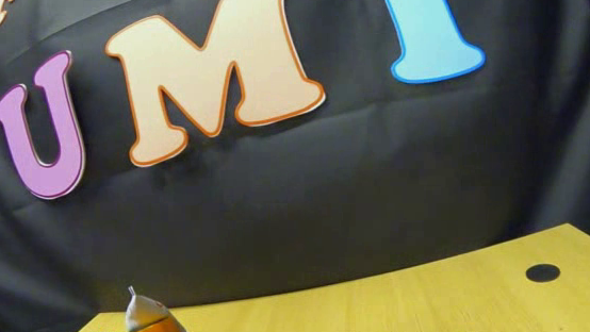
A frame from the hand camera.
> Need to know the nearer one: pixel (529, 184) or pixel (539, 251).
pixel (539, 251)
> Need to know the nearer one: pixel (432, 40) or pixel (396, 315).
pixel (396, 315)
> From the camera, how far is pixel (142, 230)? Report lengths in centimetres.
60.6cm
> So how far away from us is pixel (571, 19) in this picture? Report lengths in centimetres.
46.0cm
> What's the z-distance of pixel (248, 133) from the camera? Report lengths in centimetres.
56.7cm
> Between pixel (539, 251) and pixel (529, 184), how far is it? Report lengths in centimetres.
14.7cm
